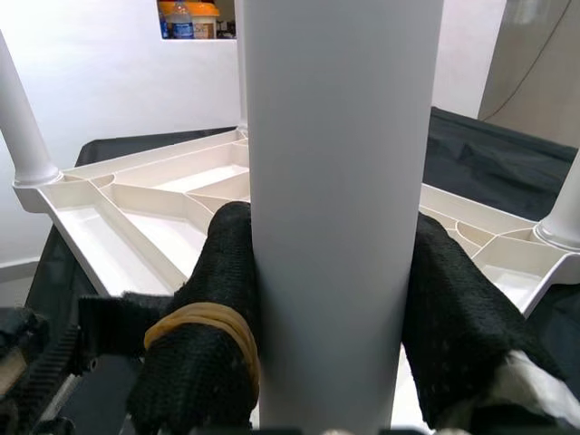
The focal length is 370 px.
<question>Which is nearer to us in this shot, the leg located at x=340, y=180 or point x=571, y=275?
(1) point x=571, y=275
(2) the leg located at x=340, y=180</question>
<answer>2</answer>
<question>Is it point x=387, y=241 or point x=120, y=236 that's farther from the camera?
(1) point x=120, y=236
(2) point x=387, y=241</question>
<answer>1</answer>
<question>depth check: point x=185, y=181 beyond point x=300, y=181?
(1) Yes
(2) No</question>
<answer>1</answer>
<question>What's the depth of point x=218, y=273 in this frame?
(1) 7 millimeters
(2) 15 millimeters
(3) 32 millimeters
(4) 67 millimeters</question>
<answer>4</answer>
<question>Estimate how far from the lens point x=63, y=368 is.
(1) 207 millimeters
(2) 20 millimeters
(3) 95 millimeters
(4) 43 millimeters</question>
<answer>3</answer>
